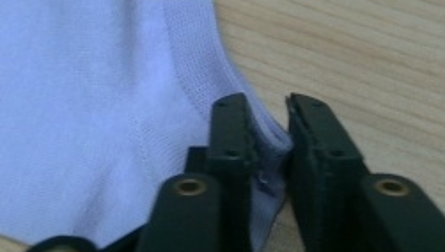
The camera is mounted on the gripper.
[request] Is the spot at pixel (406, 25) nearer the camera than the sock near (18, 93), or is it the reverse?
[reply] the sock near (18, 93)
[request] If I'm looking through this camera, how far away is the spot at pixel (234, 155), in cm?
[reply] 7.3 cm
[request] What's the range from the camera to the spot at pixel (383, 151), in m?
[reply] 0.112 m
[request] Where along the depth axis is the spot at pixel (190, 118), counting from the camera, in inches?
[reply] 3.8 in
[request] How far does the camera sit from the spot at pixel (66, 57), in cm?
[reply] 10.8 cm
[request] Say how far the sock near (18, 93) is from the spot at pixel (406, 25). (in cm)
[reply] 12.2 cm
